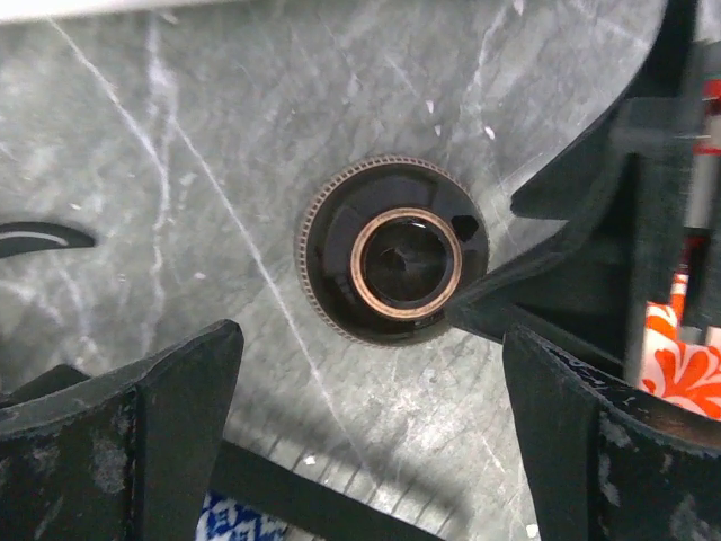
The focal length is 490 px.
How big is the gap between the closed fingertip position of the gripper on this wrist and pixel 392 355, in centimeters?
15.5

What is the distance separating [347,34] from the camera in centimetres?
27.2

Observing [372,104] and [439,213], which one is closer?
[439,213]

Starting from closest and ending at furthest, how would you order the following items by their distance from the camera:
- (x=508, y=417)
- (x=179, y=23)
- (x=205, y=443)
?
(x=205, y=443) → (x=179, y=23) → (x=508, y=417)

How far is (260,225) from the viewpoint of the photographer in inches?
11.16

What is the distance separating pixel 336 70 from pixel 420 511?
0.913ft

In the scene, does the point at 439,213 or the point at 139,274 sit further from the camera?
the point at 139,274

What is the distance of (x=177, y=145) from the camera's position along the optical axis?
27.5cm

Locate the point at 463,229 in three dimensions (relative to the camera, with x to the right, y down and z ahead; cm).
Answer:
(5.2, -2.0, 24.1)

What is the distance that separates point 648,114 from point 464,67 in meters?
0.191

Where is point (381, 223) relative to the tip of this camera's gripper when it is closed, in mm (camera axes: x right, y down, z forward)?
(7, -40, 78)

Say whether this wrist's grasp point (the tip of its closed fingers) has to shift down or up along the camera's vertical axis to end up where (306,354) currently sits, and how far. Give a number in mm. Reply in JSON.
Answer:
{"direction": "down", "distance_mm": 32}

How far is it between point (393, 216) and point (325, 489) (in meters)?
0.161

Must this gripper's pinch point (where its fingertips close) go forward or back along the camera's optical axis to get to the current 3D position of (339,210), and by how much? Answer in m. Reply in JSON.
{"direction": "forward", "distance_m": 0.093}

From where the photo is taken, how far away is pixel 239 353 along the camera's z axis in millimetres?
155

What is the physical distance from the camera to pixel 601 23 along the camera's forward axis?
0.281 metres

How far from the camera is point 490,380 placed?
0.306 meters

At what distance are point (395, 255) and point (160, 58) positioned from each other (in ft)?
0.552

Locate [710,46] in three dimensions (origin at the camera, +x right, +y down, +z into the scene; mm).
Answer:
(95, -61, 125)

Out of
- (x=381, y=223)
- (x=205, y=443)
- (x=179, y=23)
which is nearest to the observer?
(x=205, y=443)

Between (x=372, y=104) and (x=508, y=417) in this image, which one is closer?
(x=372, y=104)

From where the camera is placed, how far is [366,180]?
9.66 inches

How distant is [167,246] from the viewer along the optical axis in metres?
0.282

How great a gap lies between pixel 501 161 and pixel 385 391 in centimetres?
15.7

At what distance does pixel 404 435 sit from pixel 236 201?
0.579 ft

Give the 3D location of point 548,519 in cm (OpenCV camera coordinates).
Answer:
(4.3, 5.7, 10.7)

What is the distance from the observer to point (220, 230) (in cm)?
28.2
